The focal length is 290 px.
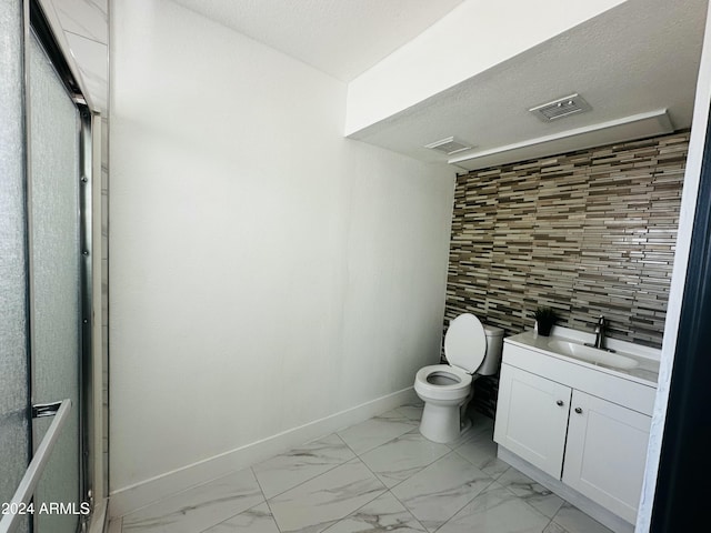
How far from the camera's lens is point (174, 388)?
156cm

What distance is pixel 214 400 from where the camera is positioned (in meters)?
1.69

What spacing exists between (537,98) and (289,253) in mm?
1612

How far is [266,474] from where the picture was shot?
1.79m

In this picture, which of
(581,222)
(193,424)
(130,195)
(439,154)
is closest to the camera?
(130,195)

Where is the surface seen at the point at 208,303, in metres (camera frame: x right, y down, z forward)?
(-0.81, 0.21, 1.62)

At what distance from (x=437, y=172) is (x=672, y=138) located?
1.49m

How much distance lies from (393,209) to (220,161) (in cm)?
136

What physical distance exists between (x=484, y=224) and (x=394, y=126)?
129 centimetres

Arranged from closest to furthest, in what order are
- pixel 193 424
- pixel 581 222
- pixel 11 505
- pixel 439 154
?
pixel 11 505
pixel 193 424
pixel 581 222
pixel 439 154

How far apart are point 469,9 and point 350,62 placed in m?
0.74

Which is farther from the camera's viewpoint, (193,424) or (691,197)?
(193,424)

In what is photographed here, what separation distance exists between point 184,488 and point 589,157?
327cm

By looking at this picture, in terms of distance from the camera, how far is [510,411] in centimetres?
197

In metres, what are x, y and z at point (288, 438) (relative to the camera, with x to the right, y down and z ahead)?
(-0.46, 1.17, 2.00)

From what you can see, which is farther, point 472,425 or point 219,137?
point 472,425

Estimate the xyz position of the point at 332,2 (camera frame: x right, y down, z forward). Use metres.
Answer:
(-0.11, -1.22, 1.36)

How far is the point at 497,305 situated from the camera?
2.55 metres

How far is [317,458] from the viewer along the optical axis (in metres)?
1.96

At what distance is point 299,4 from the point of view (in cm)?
138

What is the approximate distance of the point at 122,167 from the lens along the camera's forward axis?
4.45 ft

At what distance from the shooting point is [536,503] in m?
1.70

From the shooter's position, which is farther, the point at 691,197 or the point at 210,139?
the point at 210,139
